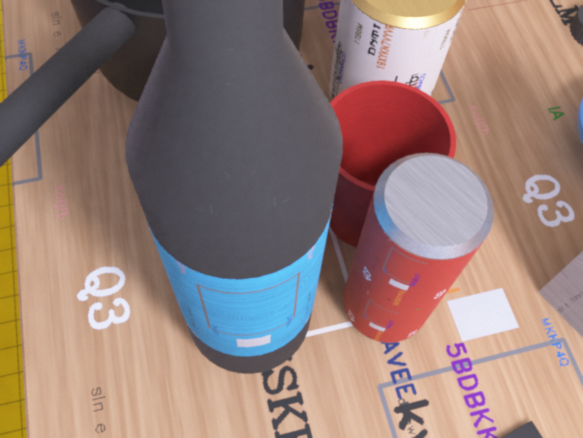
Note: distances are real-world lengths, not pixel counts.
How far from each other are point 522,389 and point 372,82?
0.658 ft

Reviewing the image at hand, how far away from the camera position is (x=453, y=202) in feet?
0.883

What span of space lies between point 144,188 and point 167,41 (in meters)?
0.052

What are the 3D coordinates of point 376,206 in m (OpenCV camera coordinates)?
(0.037, -0.006, 0.271)

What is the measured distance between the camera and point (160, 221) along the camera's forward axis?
0.209 metres

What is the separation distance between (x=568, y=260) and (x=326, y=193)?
26.3cm

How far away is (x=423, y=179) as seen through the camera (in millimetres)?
274

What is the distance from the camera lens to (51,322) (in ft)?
1.234

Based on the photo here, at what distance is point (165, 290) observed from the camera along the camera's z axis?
0.388 metres

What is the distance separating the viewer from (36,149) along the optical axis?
432 millimetres

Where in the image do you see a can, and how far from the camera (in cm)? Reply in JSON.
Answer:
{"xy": [415, 244], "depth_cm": 26.1}

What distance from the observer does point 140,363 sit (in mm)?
367

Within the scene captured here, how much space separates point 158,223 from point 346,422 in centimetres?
19.8

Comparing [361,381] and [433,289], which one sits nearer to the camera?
[433,289]

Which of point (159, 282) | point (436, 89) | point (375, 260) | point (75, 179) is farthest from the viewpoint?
point (436, 89)

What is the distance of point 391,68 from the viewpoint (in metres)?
0.383

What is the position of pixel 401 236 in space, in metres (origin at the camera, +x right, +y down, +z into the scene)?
(0.046, 0.007, 0.263)

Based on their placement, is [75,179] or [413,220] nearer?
[413,220]
